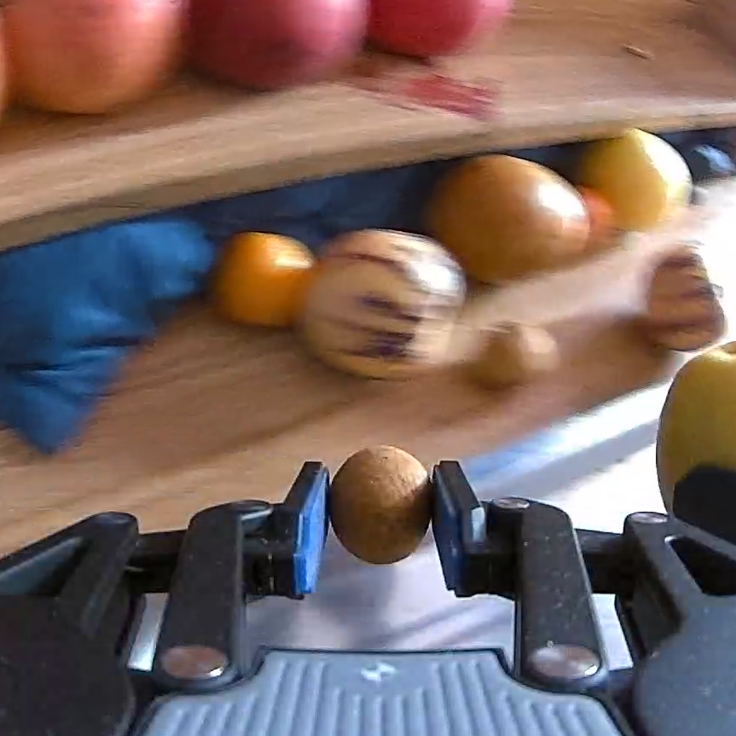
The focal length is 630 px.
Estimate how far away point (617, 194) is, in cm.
30.0
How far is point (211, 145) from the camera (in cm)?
20.9
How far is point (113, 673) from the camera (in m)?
0.05
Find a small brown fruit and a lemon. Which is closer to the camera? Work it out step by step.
Small brown fruit: pixel (381, 486), depth ≈ 14.3 cm
Lemon: pixel (632, 170), depth ≈ 29.5 cm
Comparison: 14.3 < 29.5
Closer to the camera: small brown fruit
